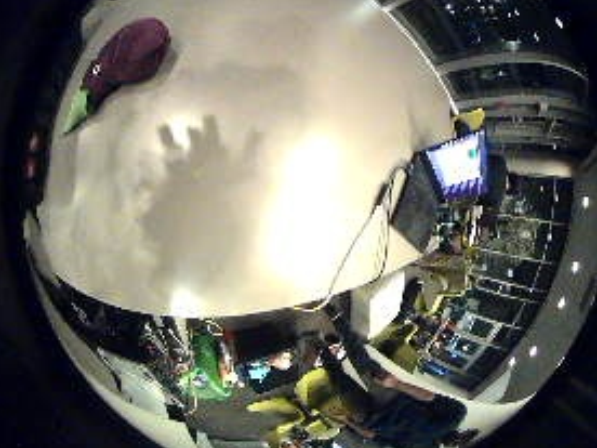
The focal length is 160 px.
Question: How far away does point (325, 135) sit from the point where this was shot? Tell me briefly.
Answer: The distance from the camera to point (325, 135) is 252 mm.

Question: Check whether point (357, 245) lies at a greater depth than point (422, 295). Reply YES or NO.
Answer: NO.

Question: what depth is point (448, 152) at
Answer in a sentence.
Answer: Seen from the camera, point (448, 152) lies at a depth of 330 mm.

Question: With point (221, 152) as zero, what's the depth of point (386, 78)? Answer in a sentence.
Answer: Along the depth axis, point (386, 78) lies beyond point (221, 152) by 90 mm.

